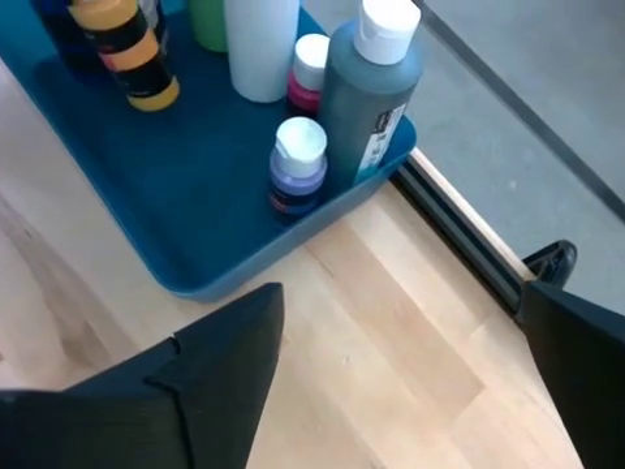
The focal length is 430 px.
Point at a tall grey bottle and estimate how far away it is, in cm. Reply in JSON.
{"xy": [373, 64], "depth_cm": 20.4}
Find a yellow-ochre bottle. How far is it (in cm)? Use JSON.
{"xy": [133, 41], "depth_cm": 23.8}
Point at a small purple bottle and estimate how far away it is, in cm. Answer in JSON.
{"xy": [298, 155], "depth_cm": 22.3}
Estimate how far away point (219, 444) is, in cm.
7.1
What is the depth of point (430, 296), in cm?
31.7
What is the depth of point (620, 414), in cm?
7.1
